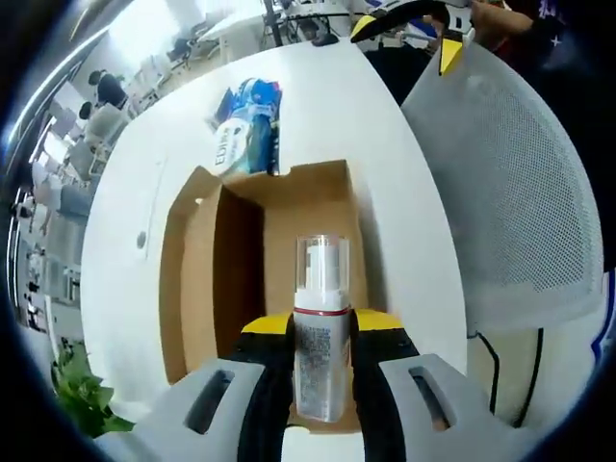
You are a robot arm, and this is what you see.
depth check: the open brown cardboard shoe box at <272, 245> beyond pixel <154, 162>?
No
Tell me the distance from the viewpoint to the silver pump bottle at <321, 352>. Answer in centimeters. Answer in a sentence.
From the viewpoint of this photo, the silver pump bottle at <321, 352> is 9.1 cm away.
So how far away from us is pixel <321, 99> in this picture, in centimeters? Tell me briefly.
The range from the camera to pixel <321, 99> is 38.2 cm.
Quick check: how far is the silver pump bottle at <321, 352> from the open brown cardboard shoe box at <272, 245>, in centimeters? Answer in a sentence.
The actual distance between the silver pump bottle at <321, 352> and the open brown cardboard shoe box at <272, 245> is close to 20.7 cm.
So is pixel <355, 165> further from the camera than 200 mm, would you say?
Yes
